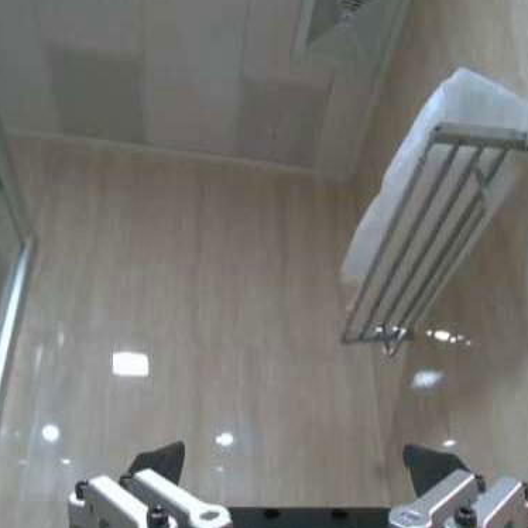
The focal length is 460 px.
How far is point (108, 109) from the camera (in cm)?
155.5
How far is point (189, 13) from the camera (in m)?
1.349
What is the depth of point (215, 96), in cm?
153.9
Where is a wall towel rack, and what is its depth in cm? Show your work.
Location: (436, 228)
Endpoints: (347, 343), (494, 127)
Size in the image = sqrt((494 - 347)^2 + (343 - 127)^2) = 261 px
Real size: about 56.5 cm
Depth = focal length * real size / size in the image = 460 * 56.5 / 261 = 99.6 cm
